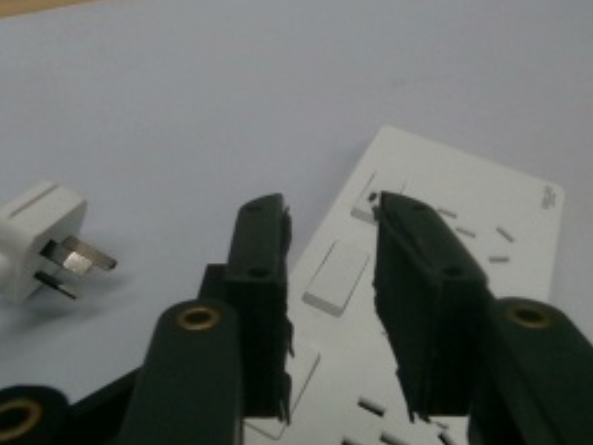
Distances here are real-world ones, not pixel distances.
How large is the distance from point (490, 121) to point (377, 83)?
0.068m

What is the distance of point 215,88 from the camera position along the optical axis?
11.37 inches

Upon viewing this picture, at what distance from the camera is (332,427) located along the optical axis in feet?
0.475

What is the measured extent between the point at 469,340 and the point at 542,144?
0.239 m

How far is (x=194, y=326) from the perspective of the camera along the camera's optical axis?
0.218ft

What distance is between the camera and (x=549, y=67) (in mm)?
336

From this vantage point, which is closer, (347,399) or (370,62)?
(347,399)

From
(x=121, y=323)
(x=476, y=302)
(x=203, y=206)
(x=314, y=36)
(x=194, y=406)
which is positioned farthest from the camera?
(x=314, y=36)

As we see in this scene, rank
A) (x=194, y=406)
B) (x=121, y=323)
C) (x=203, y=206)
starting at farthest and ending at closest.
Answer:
(x=203, y=206) > (x=121, y=323) > (x=194, y=406)

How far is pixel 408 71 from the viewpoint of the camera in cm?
31.7

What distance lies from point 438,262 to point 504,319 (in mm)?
13

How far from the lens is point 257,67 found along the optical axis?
1.008 feet

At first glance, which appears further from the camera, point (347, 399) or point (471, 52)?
point (471, 52)

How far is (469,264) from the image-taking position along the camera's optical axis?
3.08 inches

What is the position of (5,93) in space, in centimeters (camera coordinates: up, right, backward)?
(7.0, -15.8, -26.9)

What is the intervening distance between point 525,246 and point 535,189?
0.115ft

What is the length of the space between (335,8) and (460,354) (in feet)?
1.107

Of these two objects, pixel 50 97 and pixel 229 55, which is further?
pixel 229 55

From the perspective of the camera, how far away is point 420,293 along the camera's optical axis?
0.263 ft

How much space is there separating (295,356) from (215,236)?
0.077 metres

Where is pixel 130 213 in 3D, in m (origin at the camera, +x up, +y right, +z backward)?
(0.004, -0.073, -0.222)

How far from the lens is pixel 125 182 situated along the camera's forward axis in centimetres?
23.5

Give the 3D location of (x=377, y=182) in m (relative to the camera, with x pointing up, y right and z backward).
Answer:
(0.017, 0.033, -0.213)
